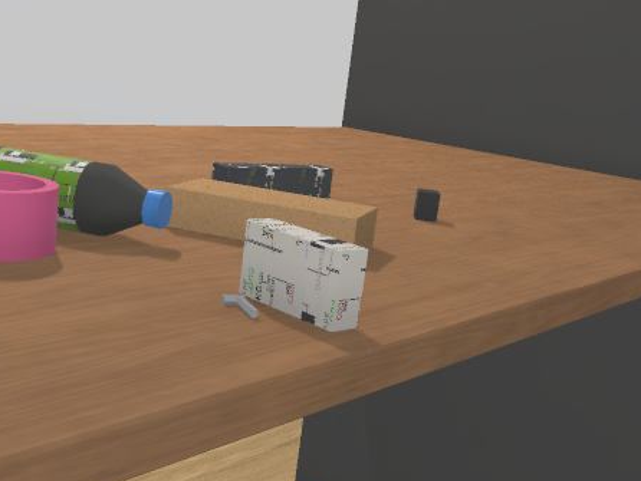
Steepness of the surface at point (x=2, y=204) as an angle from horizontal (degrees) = 90
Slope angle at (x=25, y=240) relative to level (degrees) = 90
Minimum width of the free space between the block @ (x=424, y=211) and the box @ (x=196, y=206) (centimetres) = 18.4
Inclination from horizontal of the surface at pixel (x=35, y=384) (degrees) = 0
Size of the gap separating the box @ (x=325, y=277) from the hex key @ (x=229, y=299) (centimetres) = 1.2
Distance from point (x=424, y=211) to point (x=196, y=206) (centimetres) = 30.3
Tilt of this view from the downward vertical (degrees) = 79
